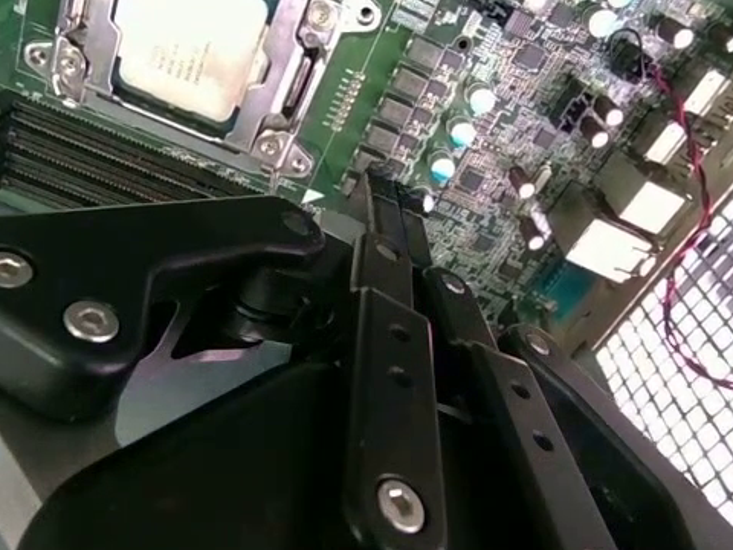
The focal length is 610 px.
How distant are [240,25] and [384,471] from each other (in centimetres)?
15.5

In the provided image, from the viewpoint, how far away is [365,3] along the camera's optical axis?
18.3 centimetres

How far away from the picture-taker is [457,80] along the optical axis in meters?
0.197

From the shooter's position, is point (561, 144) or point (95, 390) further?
point (561, 144)

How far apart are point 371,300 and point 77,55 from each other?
0.149 metres

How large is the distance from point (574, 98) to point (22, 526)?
18.6cm

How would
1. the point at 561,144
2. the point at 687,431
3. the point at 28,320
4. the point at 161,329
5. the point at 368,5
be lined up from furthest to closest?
1. the point at 561,144
2. the point at 368,5
3. the point at 687,431
4. the point at 161,329
5. the point at 28,320

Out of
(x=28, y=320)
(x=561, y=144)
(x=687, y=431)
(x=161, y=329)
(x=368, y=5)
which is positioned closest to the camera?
(x=28, y=320)

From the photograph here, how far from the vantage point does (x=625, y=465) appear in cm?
9.8

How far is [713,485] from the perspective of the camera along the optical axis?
0.475 feet

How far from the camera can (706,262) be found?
180mm

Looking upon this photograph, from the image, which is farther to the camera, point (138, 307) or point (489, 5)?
point (489, 5)

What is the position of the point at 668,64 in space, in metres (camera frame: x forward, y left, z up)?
(0.193, -0.095, 0.067)

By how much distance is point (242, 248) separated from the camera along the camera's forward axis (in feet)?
0.323

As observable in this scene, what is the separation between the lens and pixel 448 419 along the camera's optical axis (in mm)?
93

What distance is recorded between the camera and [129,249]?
8.5cm

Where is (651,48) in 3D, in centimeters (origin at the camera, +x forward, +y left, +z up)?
(19.0, -8.9, 7.1)

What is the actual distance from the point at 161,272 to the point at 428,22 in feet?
0.450

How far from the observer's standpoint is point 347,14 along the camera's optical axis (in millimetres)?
184

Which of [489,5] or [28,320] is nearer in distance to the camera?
[28,320]

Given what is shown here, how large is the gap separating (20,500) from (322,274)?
0.061m

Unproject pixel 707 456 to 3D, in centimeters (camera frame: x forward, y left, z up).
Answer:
(15.0, -8.2, -4.3)

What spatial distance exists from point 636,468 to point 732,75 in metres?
0.148
